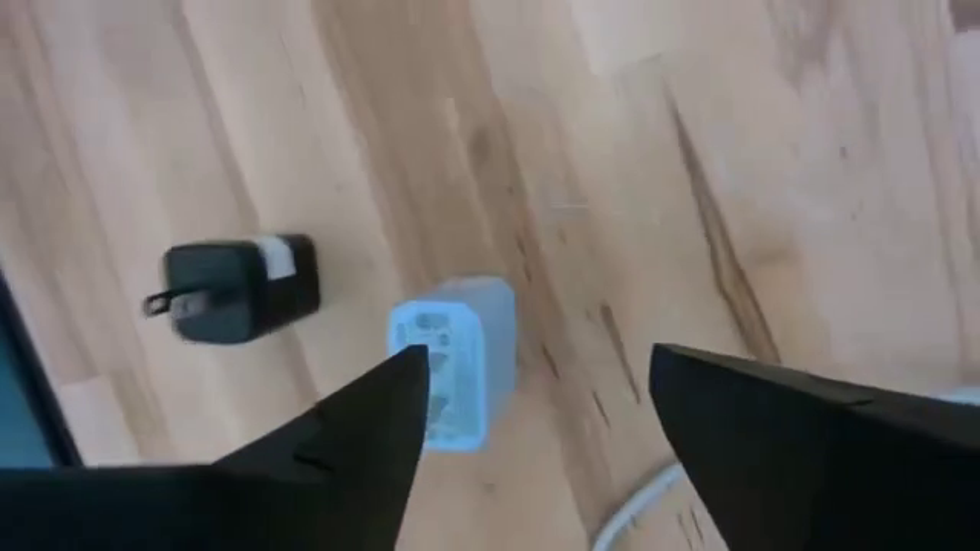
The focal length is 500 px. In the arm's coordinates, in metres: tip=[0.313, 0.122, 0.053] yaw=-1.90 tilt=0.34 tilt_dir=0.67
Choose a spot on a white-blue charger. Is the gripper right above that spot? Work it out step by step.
White-blue charger: at (457, 360)
Where the gripper would land: (576, 305)
Gap right in the picture ≈ -0.025 m
Gap up in the picture ≈ -0.005 m
Picture right, in the arm's axes = (cos(yaw), sin(yaw)) = (cos(-1.90), sin(-1.90)) = (-0.323, -0.946)
Picture up, in the arm's axes = (-sin(yaw), cos(yaw)) = (0.946, -0.323)
Move = gap right × picture right + gap up × picture up = -0.025 × (-0.323, -0.946) + (-0.005) × (0.946, -0.323) = (0.003, 0.025) m
New position = tip + move = (0.313, 0.122) + (0.003, 0.025) = (0.316, 0.147) m
Length of the move = √(0.003² + 0.025²) = 0.025 m
Lined up (within 0.02 m)? 0.025 ≥ 0.02, so no
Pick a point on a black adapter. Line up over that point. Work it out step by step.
Black adapter: at (238, 288)
Where the gripper would land: (576, 305)
Gap right in the picture ≈ -0.098 m
Gap up in the picture ≈ 0.008 m
Picture right, in the arm's axes = (cos(yaw), sin(yaw)) = (cos(-1.90), sin(-1.90)) = (-0.323, -0.946)
Picture up, in the arm's axes = (-sin(yaw), cos(yaw)) = (0.946, -0.323)
Move = gap right × picture right + gap up × picture up = -0.098 × (-0.323, -0.946) + 0.008 × (0.946, -0.323) = (0.039, 0.090) m
New position = tip + move = (0.313, 0.122) + (0.039, 0.090) = (0.352, 0.212) m
Length of the move = √(0.039² + 0.090²) = 0.098 m
Lined up to begin with (within 0.02 m)? 0.098 ≥ 0.02, so no
